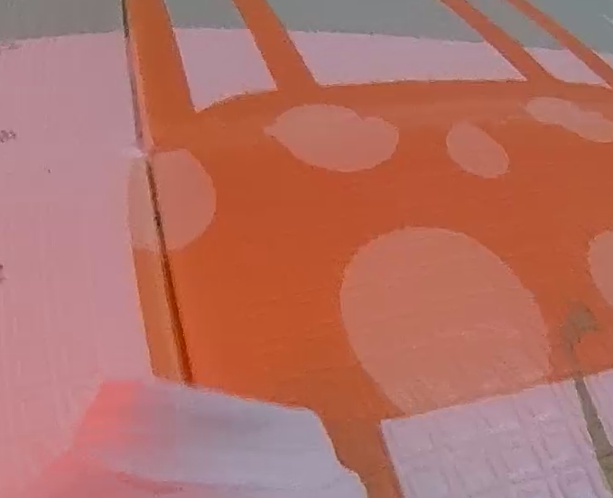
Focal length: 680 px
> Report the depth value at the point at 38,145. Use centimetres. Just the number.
31.1
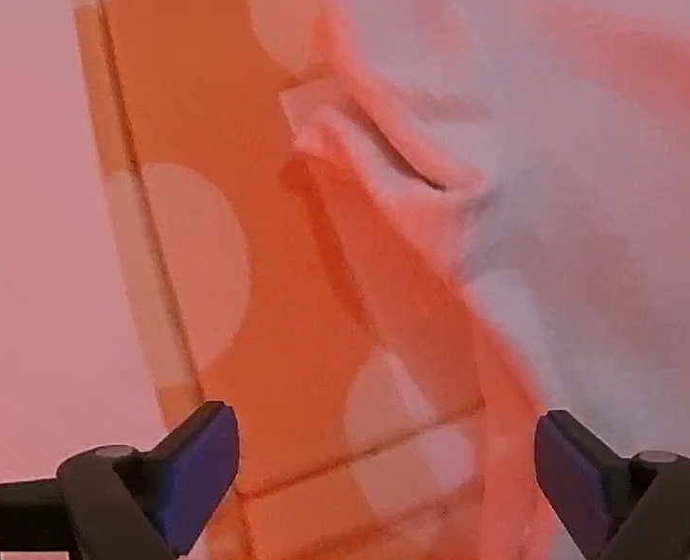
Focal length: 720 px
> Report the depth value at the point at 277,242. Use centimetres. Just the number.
22.6
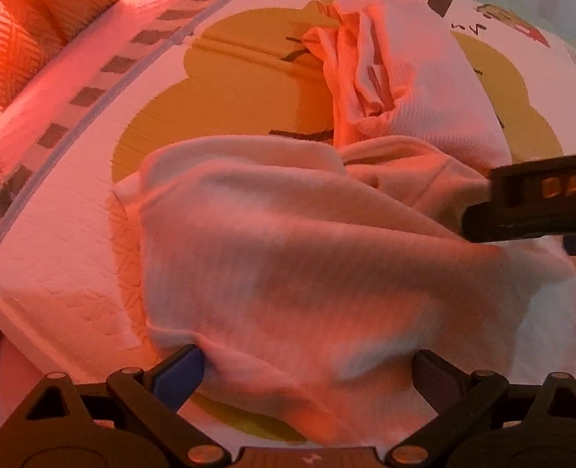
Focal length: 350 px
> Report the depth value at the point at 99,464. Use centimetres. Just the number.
4.9
